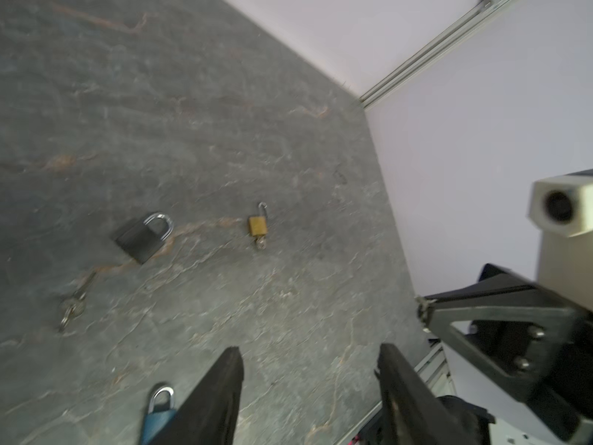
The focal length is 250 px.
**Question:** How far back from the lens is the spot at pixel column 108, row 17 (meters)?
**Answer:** 0.31 m.

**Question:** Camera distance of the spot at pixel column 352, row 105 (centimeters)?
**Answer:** Roughly 74 cm.

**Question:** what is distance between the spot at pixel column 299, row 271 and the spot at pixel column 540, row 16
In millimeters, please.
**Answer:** Around 765 mm, point to point.

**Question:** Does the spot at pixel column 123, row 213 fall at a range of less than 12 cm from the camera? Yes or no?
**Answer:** No

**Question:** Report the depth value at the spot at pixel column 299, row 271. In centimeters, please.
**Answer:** Maybe 40 cm.

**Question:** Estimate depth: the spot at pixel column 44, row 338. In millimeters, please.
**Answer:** Roughly 199 mm.

